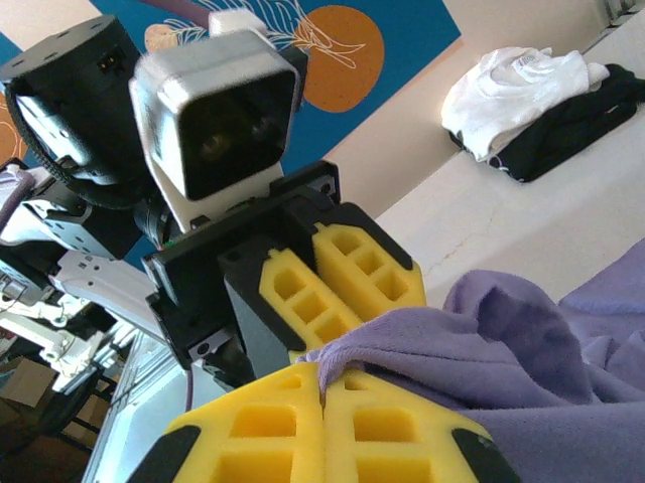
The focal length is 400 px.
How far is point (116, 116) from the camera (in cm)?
17.6
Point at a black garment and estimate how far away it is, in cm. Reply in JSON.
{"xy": [578, 121], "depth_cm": 48.0}
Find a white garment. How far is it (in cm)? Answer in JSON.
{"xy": [516, 83], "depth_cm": 57.4}
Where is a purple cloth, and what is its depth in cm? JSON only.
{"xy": [588, 437], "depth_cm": 9.2}
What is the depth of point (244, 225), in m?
0.152
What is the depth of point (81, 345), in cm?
123.2
